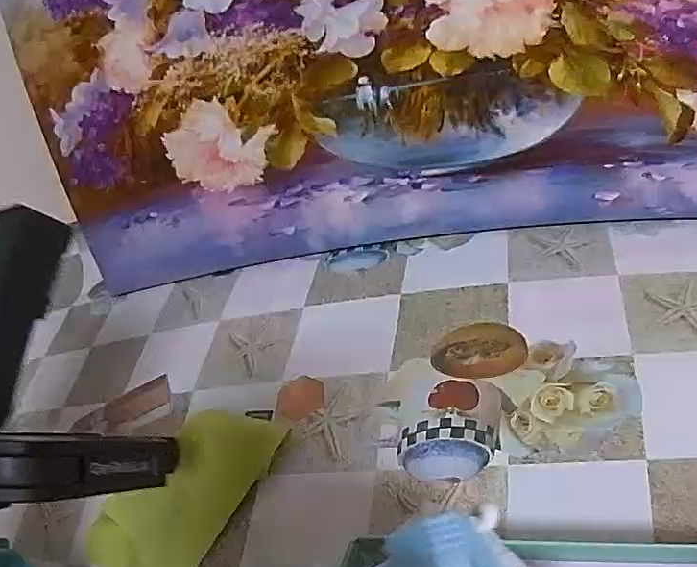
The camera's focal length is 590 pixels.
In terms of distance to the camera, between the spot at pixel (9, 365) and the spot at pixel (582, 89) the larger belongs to the spot at pixel (582, 89).
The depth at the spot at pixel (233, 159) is 0.41m.
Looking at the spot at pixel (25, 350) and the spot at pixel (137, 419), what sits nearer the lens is the spot at pixel (25, 350).
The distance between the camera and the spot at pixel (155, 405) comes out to 0.38m.
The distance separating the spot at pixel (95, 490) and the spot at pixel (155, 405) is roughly 0.21m.
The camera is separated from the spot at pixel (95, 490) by 0.18m.
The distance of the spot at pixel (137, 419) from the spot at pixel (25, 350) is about 0.22m.
